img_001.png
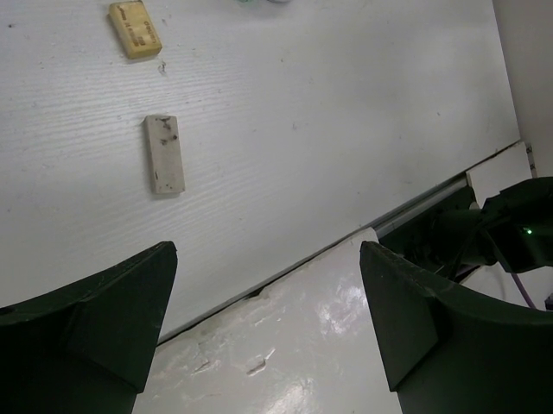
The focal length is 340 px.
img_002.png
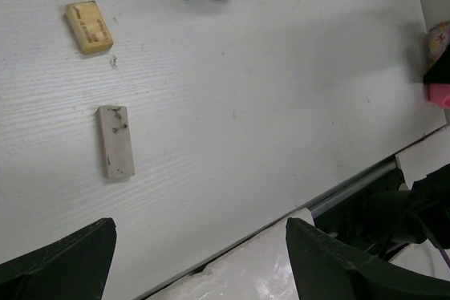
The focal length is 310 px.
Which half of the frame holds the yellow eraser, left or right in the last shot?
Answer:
left
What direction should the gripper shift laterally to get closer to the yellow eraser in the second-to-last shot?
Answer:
left
